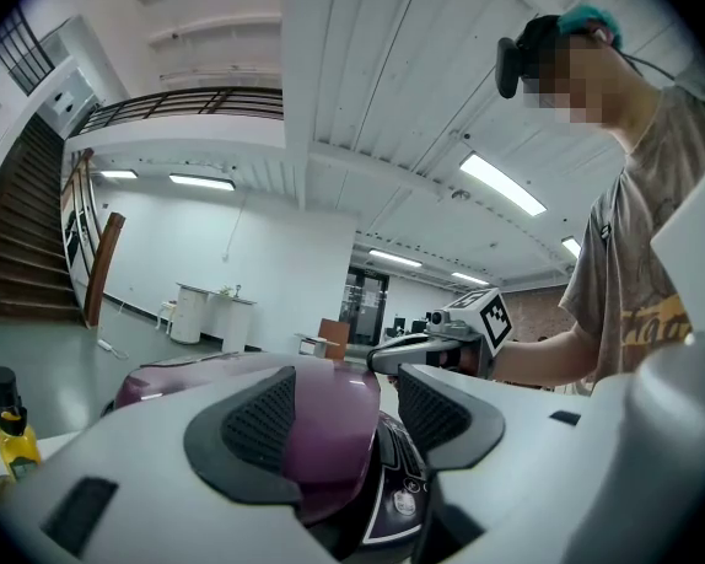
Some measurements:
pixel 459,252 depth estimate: 153.2 inches
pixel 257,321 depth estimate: 101.6 inches
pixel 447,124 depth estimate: 50.9 inches
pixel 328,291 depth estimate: 115.0 inches
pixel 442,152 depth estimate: 64.0 inches
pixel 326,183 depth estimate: 97.8 inches
